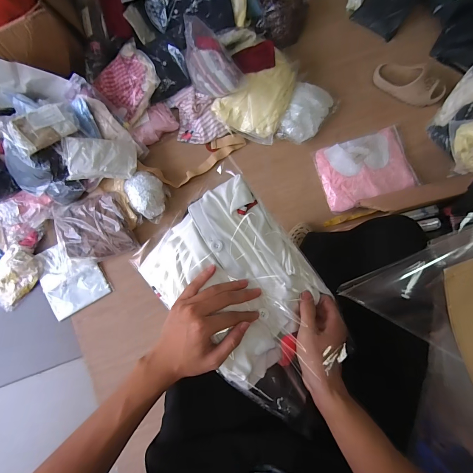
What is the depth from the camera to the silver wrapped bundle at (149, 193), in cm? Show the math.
Opposite edges: (124, 183), (165, 209)
Physical span parallel to the image plane ≈ 17.7 cm
Span in pixels = √((165 − 124)² + (209 − 183)²) = 49 px
Focal length ≈ 280 px
Depth = focal length × physical span ÷ span in pixels = 280 × 17.7 ÷ 49 = 101.1 cm
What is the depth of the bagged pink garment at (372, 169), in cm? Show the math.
Opposite edges: (321, 185), (405, 155)
Physical span parallel to the image plane ≈ 32.0 cm
Span in pixels = √((405 − 321)² + (185 − 155)²) = 89 px
Depth = focal length × physical span ÷ span in pixels = 280 × 32.0 ÷ 89 = 100.7 cm
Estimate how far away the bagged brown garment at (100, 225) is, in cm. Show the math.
Opposite edges: (57, 240), (126, 217)
Physical span parallel to the image plane ≈ 25.9 cm
Span in pixels = √((126 − 57)² + (240 − 217)²) = 73 px
Depth = focal length × physical span ÷ span in pixels = 280 × 25.9 ÷ 73 = 99.3 cm
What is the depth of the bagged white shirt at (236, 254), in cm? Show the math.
Opposite edges: (155, 235), (299, 414)
Physical span parallel to the image plane ≈ 32.8 cm
Span in pixels = √((299 − 155)² + (414 − 235)²) = 230 px
Depth = focal length × physical span ÷ span in pixels = 280 × 32.8 ÷ 230 = 39.9 cm
